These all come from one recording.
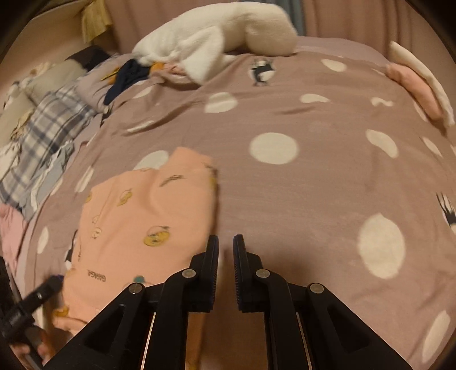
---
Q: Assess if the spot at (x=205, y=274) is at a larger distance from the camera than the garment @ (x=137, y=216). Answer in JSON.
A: {"answer": false}
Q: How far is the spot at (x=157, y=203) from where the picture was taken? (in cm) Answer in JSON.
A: {"answer_cm": 14.7}
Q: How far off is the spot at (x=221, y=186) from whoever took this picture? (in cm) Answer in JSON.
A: {"answer_cm": 19.9}
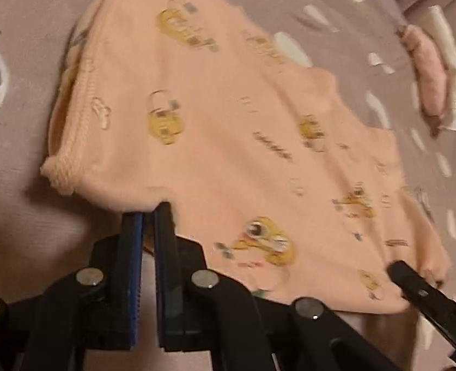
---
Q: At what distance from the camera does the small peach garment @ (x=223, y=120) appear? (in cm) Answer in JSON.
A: {"answer_cm": 19.4}
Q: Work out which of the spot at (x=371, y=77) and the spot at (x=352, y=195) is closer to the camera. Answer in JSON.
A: {"answer": "spot at (x=352, y=195)"}
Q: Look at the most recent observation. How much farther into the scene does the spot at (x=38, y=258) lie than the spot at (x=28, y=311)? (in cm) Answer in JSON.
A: {"answer_cm": 4.4}
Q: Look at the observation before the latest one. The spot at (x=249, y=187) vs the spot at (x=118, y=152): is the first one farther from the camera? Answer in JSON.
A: {"answer": false}
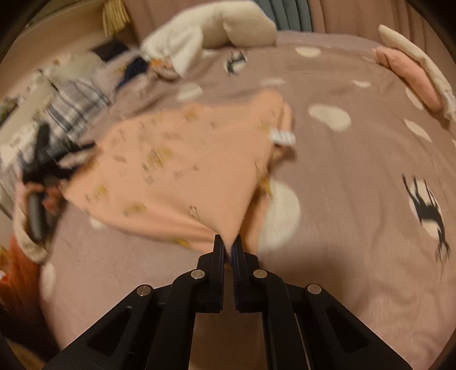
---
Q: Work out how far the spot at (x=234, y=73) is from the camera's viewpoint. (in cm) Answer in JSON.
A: {"answer_cm": 37.4}
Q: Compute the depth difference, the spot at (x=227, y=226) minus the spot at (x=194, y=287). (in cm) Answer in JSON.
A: {"answer_cm": 5.1}
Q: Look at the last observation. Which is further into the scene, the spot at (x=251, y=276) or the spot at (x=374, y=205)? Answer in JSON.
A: {"answer": "spot at (x=374, y=205)"}
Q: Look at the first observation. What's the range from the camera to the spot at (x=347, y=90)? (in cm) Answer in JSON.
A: {"answer_cm": 28.4}
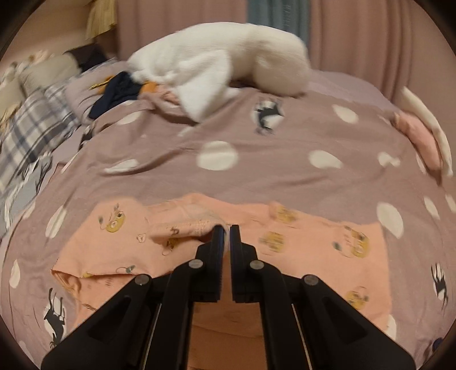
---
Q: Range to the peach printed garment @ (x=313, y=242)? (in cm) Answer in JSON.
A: {"answer_cm": 17.7}
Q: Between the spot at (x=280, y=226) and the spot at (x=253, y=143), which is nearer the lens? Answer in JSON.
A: {"answer": "spot at (x=280, y=226)"}
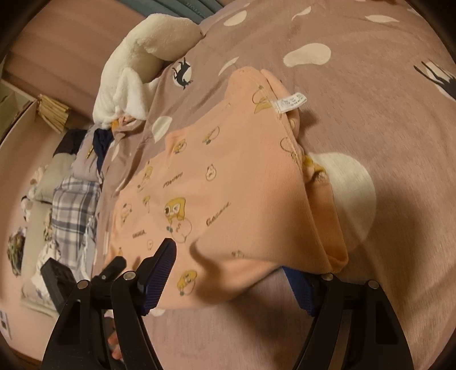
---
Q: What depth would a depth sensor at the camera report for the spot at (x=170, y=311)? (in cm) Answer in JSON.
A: {"answer_cm": 14.1}
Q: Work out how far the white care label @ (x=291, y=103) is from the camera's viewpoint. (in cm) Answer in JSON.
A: {"answer_cm": 10.8}
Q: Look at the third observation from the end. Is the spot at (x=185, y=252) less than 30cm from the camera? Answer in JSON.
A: {"answer": true}
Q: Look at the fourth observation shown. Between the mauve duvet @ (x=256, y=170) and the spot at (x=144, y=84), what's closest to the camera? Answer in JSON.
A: {"answer": "mauve duvet @ (x=256, y=170)"}
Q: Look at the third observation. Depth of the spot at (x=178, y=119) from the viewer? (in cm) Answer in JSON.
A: {"answer_cm": 25.1}
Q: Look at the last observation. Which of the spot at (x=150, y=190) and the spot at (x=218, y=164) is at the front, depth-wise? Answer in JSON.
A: {"answer": "spot at (x=218, y=164)"}
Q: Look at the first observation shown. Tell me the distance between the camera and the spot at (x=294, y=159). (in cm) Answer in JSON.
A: {"answer_cm": 20.5}
